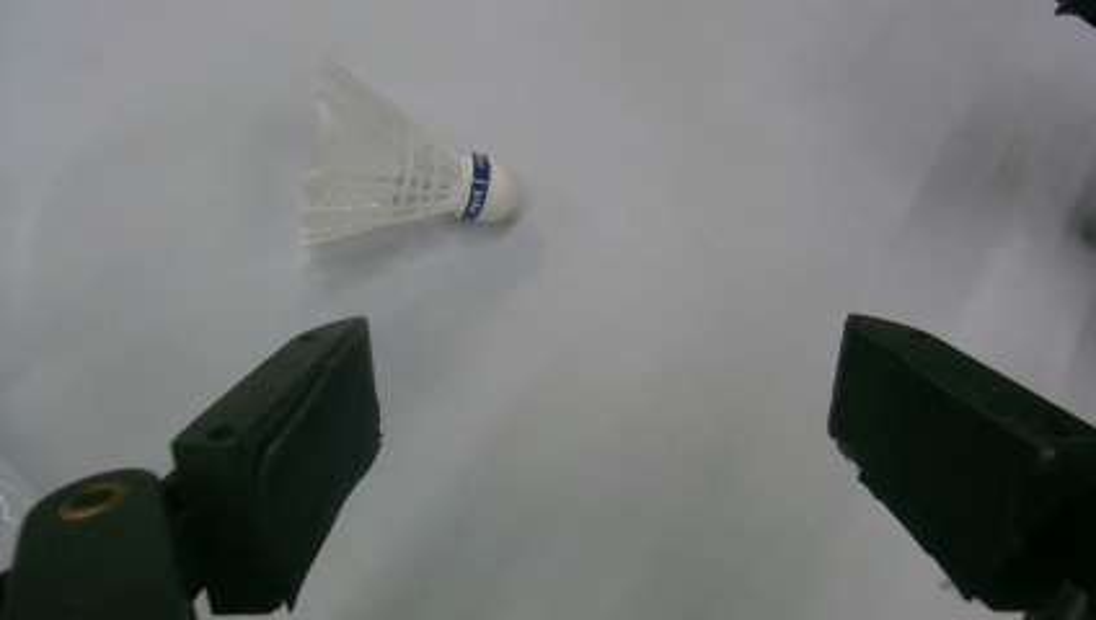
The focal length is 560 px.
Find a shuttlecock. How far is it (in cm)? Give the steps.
Pixel: (399, 176)
Edge pixels: (311, 150), (513, 178)
Span in pixels = √((513 − 311)² + (178 − 150)²) = 204 px
Real span ≈ 7.4 cm
Depth = focal length × real span ÷ span in pixels = 560 × 7.4 ÷ 204 = 20.3 cm
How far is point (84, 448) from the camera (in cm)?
17.8
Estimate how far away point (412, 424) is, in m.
0.199
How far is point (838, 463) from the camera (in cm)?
22.7
